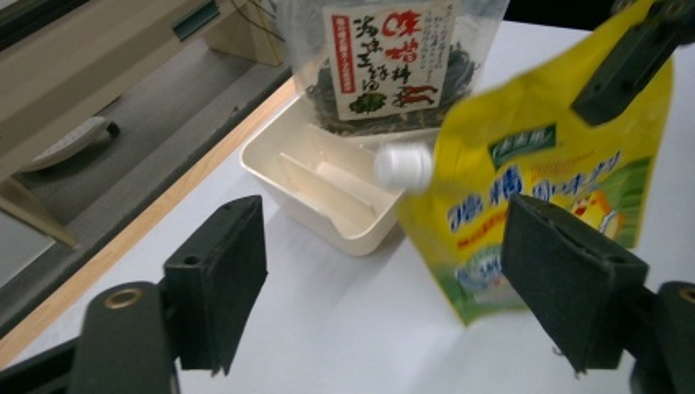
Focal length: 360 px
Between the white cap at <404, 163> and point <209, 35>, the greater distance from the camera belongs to point <209, 35>.
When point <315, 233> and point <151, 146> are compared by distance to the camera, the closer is point <315, 233>.
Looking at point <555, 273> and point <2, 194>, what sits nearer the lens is point <555, 273>.
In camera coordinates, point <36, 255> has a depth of 47 inches.
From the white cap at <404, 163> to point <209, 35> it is 81 inches.
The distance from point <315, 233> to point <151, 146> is 58 inches.
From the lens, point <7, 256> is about 45 inches away.
